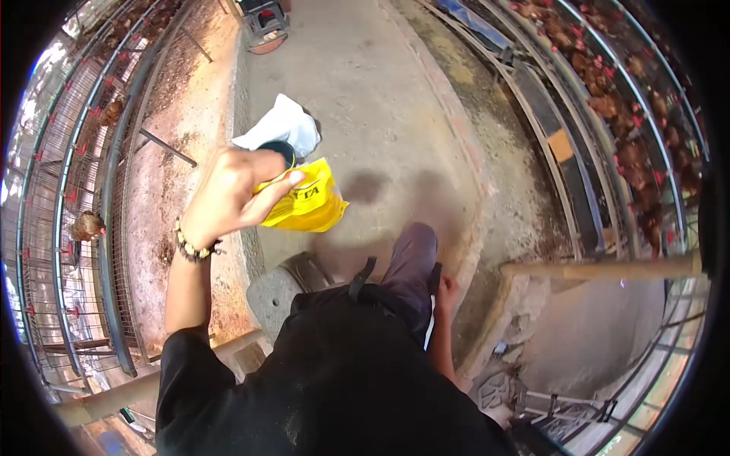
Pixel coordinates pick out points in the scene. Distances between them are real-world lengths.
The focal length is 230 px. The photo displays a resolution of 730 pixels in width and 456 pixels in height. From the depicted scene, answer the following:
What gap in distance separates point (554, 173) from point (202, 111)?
9.178 ft

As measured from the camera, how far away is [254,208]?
7.92 inches

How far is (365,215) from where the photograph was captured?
4.725ft

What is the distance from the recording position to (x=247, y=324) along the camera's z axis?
4.461ft

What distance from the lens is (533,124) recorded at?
1.091 m

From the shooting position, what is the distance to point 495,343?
1.151 m

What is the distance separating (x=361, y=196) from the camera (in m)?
1.445

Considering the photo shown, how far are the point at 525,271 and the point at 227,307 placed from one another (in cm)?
206.9

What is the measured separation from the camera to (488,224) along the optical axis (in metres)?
1.212

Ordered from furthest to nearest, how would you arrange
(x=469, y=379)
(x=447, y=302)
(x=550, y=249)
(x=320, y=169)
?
(x=550, y=249)
(x=469, y=379)
(x=447, y=302)
(x=320, y=169)

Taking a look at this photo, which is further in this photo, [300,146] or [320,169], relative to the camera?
[300,146]

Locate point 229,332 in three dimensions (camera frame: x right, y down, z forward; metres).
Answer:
(-0.912, 0.790, 1.339)

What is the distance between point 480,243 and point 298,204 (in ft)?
3.980

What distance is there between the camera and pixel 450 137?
1.447 metres

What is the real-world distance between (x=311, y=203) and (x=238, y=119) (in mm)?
1644

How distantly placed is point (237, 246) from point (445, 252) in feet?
4.064

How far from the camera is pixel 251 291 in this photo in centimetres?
96.3

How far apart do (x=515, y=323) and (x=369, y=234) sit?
114.3cm

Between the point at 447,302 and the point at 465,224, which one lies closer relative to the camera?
the point at 447,302

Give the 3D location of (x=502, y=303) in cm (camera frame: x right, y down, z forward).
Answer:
(88.7, 50.7, 117.6)

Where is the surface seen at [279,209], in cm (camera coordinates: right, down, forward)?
(-9.6, -1.4, 27.4)

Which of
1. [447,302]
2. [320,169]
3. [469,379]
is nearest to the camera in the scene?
[320,169]

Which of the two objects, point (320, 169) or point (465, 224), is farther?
point (465, 224)
